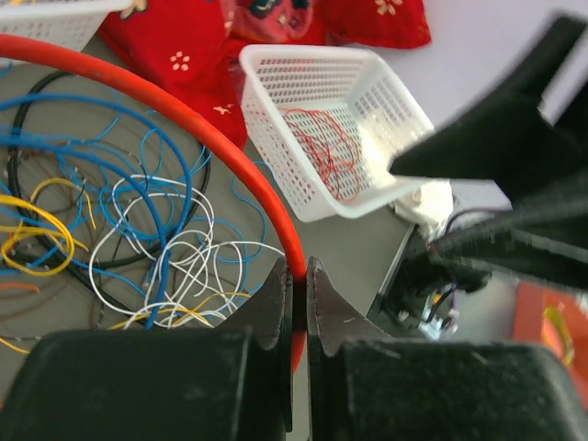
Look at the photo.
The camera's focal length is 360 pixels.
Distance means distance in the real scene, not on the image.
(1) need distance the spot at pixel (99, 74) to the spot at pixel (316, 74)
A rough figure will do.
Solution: The Euclidean distance from the spot at pixel (99, 74) to the spot at pixel (316, 74) measures 55 centimeters.
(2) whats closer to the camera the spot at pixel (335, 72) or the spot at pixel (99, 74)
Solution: Depth-wise, of the spot at pixel (335, 72) and the spot at pixel (99, 74), the nearer is the spot at pixel (99, 74).
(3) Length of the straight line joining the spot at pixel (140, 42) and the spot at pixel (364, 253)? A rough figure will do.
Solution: Between the spot at pixel (140, 42) and the spot at pixel (364, 253), the distance is 42 centimeters.
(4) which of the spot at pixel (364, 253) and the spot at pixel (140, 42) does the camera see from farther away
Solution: From the camera's viewpoint, the farther of the spot at pixel (364, 253) and the spot at pixel (140, 42) is the spot at pixel (364, 253).
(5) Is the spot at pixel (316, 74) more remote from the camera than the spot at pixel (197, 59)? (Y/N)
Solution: Y
